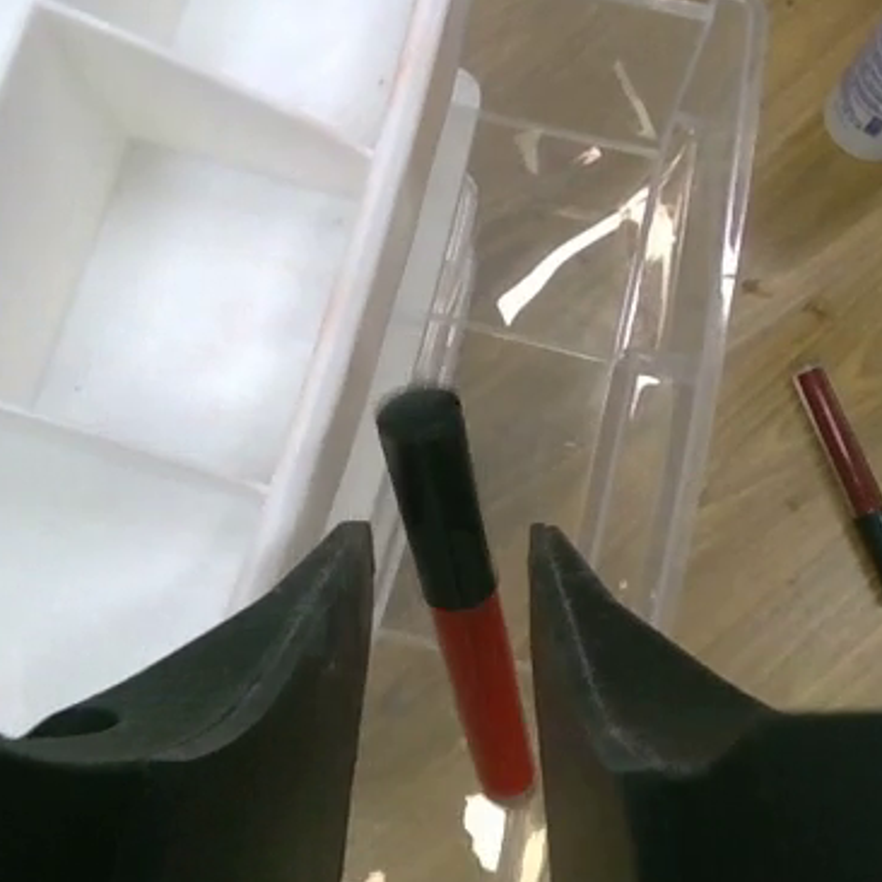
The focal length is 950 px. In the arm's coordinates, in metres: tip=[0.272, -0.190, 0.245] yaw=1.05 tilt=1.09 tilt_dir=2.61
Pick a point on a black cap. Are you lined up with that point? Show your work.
Black cap: at (422, 432)
Spot straight below the gripper: (450, 545)
Error right in the picture ≈ -0.003 m
Error up in the picture ≈ 0.012 m
Picture right, in the arm's axes = (cos(yaw), sin(yaw)) = (cos(1.05), sin(1.05)) = (0.498, 0.867)
Picture up, in the arm's axes = (-sin(yaw), cos(yaw)) = (-0.867, 0.498)
Move = error right × picture right + error up × picture up = -0.003 × (0.498, 0.867) + 0.012 × (-0.867, 0.498) = (-0.012, 0.003) m
New position = tip + move = (0.272, -0.190) + (-0.012, 0.003) = (0.260, -0.187) m
Distance to move = √((-0.012)² + 0.003²) = 0.012 m
Lined up (within 0.02 m)? 0.012 < 0.02, so yes
